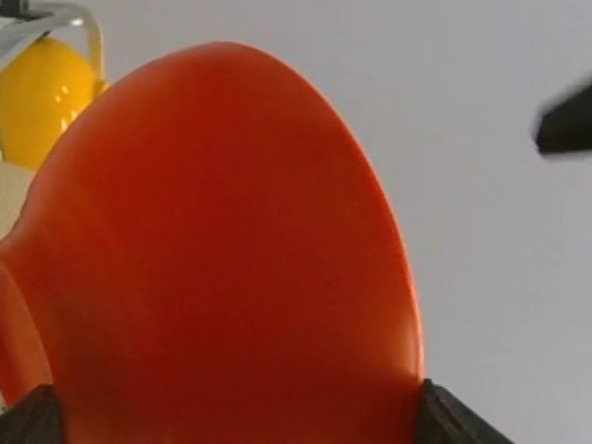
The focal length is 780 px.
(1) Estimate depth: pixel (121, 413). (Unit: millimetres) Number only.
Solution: 130
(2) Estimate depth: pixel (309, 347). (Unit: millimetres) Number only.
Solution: 131
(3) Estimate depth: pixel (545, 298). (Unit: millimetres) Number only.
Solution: 768
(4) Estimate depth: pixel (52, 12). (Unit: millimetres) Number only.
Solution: 518
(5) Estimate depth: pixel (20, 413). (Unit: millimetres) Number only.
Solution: 118
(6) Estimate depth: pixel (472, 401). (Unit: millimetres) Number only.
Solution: 824
